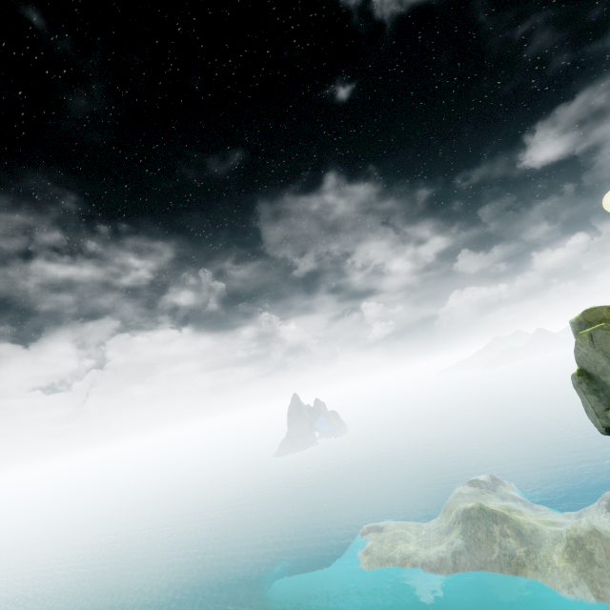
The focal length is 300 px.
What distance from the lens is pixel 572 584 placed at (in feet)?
125

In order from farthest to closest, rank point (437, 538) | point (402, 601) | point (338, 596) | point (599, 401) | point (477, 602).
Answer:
point (437, 538), point (338, 596), point (402, 601), point (477, 602), point (599, 401)

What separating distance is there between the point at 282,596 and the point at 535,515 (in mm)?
48413

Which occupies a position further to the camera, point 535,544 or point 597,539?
point 535,544

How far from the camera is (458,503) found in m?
60.2

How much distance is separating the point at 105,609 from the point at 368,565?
7378 cm

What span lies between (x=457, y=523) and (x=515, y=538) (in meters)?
9.45

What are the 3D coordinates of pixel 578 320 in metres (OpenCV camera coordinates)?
(14.90, 0.86, 16.64)

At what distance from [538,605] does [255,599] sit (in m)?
49.8

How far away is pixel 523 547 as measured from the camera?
44.9 metres

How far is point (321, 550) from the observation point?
3071 inches

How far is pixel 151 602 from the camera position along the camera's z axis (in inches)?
3027

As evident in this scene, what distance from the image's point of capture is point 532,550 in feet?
145

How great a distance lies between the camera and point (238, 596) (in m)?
64.2

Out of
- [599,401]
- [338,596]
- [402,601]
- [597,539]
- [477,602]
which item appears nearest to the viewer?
[599,401]

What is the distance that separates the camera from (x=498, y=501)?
60.2 metres

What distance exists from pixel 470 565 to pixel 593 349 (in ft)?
165

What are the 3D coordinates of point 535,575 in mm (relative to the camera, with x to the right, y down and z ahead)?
(31414, 36877, 41625)

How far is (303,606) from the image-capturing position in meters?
53.6

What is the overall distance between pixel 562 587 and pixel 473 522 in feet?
41.0

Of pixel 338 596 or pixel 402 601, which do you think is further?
pixel 338 596

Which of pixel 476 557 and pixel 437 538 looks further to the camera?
pixel 437 538

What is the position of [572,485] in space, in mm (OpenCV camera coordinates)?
(69687, 47079, 79500)
